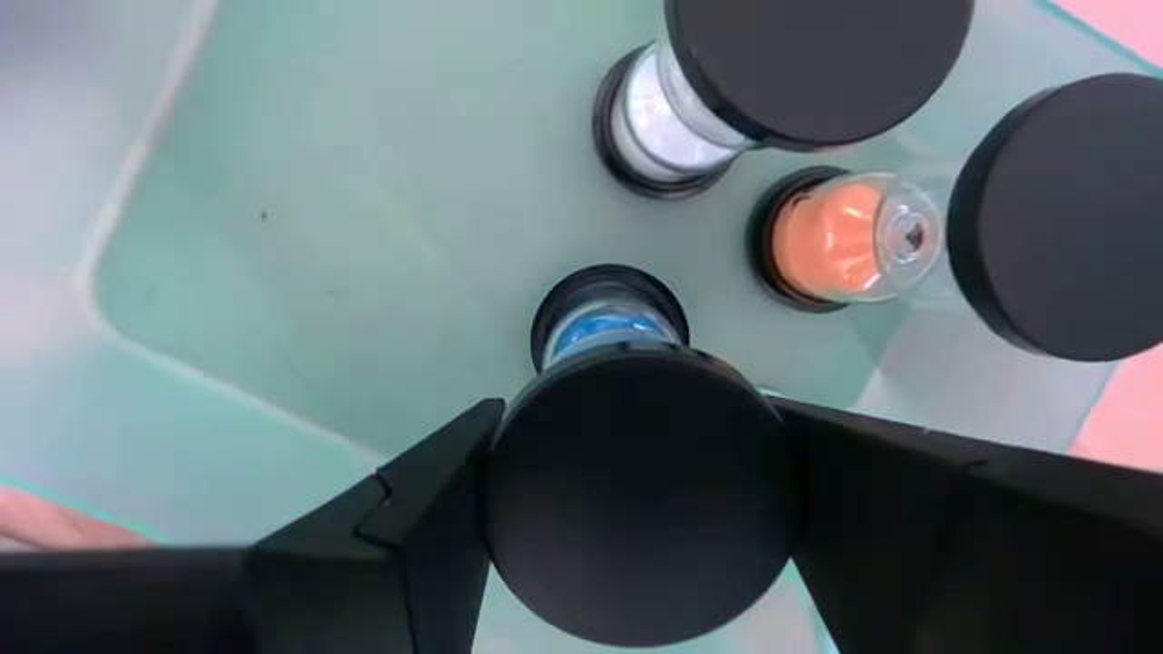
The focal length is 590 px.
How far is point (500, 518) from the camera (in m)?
0.085
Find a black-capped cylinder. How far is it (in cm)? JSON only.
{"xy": [635, 491], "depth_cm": 8.5}
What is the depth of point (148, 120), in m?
0.170
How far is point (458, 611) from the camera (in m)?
0.077
